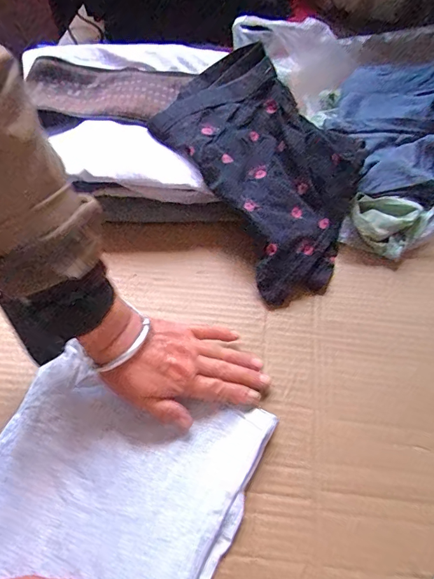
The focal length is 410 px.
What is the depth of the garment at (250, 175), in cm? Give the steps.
Edge pixels: (191, 80), (328, 285)
Actual size ≈ 30.0 cm
Apparent size = √((328 - 191)² + (285 - 80)²) = 247 px
Distance = focal length × actual size / apparent size = 410 × 30.0 / 247 = 49.8 cm
